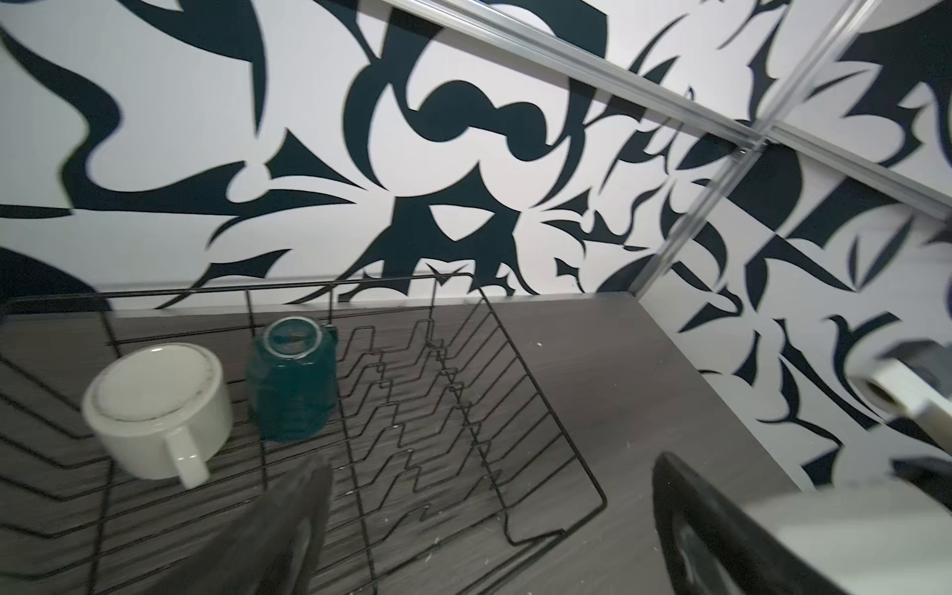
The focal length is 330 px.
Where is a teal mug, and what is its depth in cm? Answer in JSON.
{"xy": [290, 382], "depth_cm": 29.7}
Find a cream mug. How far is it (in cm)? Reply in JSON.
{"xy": [154, 406], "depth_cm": 25.7}
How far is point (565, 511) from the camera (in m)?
0.43
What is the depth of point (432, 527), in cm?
35.9
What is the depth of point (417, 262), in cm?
59.4
